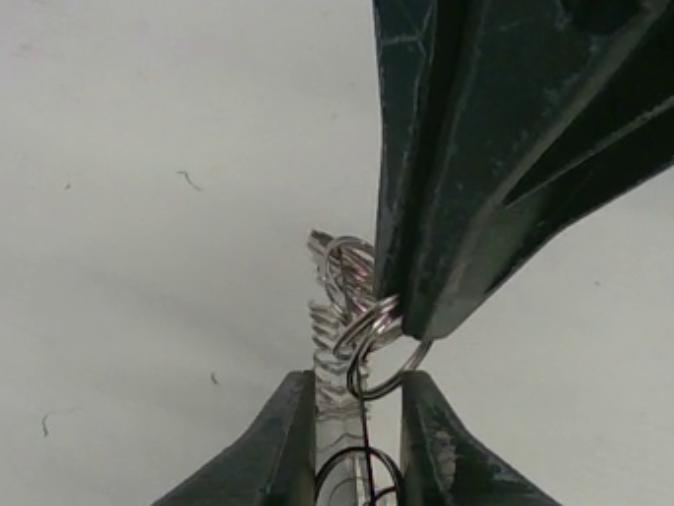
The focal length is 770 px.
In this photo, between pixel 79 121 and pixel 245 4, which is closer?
pixel 79 121

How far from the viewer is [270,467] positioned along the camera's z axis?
96 millimetres

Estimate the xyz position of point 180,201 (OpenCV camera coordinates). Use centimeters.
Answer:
(-7.5, -2.4, 37.4)

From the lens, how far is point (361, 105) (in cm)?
41.2

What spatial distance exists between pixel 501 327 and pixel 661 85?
0.242 m

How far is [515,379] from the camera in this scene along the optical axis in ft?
1.035

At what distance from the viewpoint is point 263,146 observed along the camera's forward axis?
0.394 meters

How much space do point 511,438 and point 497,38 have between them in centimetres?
24.7

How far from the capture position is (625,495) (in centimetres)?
28.6

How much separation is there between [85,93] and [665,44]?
0.372 metres

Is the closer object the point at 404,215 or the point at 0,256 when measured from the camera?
the point at 404,215

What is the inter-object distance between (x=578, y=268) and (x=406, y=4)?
283 millimetres

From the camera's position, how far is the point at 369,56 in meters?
0.436

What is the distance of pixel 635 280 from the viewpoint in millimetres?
345

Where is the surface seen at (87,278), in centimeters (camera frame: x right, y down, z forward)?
(-11.1, 1.2, 34.7)

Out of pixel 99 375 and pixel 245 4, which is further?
pixel 245 4

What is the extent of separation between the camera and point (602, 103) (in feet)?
0.324
